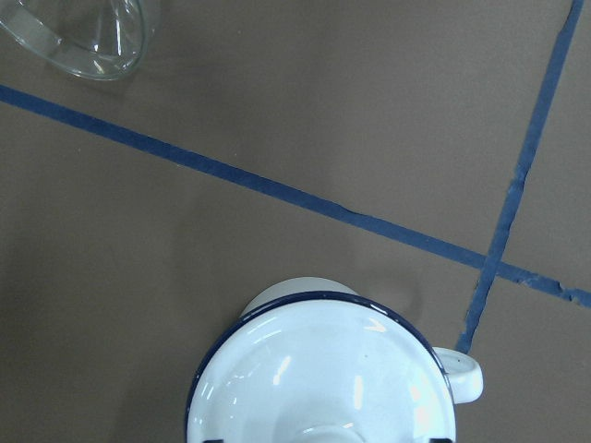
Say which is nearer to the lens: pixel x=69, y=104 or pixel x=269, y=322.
pixel x=269, y=322
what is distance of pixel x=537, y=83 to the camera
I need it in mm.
274 millimeters
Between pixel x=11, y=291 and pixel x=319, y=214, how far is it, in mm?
197 millimeters
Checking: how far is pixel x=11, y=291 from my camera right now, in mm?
265 millimeters
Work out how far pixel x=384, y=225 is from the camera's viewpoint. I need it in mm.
272 millimeters
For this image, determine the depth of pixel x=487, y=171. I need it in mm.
273 millimeters
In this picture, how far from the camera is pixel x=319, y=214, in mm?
271 millimeters
